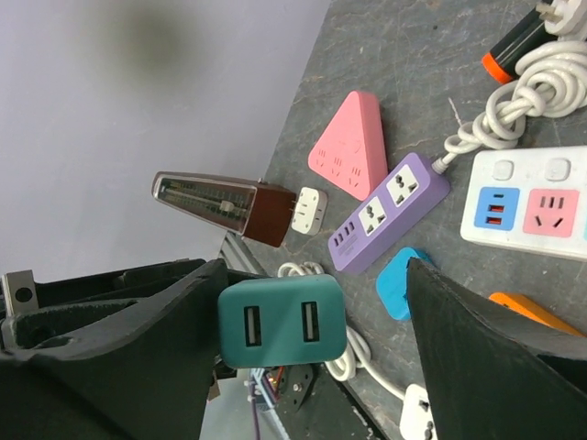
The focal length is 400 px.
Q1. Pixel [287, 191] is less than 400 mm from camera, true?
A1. no

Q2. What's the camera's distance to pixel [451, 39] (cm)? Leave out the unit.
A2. 42.0

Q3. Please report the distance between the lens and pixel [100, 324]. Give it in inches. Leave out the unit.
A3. 3.5

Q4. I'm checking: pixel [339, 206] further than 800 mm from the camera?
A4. no

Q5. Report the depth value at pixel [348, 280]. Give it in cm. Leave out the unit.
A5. 48.4

